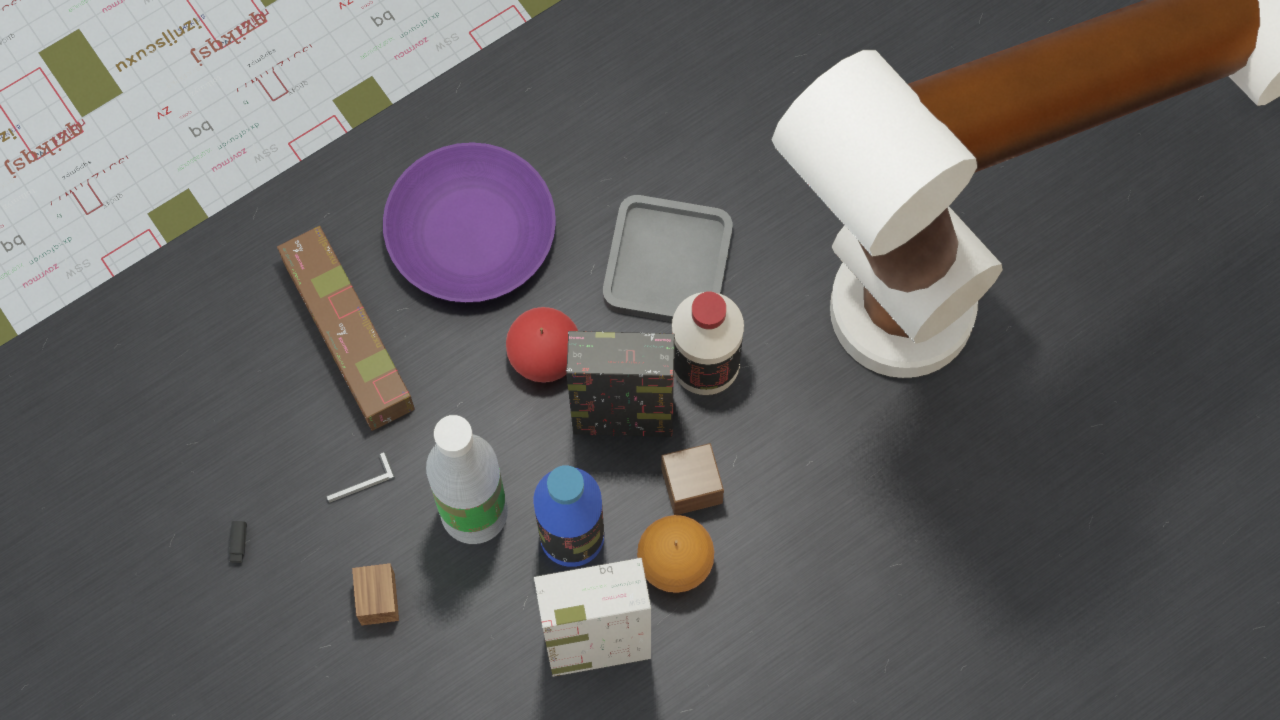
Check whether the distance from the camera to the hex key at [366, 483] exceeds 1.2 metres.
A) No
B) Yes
B)
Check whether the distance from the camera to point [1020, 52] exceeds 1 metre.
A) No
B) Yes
B)
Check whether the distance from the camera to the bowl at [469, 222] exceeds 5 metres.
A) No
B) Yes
A)
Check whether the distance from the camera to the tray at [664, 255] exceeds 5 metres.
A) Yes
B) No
B)
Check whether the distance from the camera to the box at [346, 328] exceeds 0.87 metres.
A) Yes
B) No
A)
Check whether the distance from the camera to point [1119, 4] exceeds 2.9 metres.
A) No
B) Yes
A)
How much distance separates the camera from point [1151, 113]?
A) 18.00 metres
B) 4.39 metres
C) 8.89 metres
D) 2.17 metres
D)
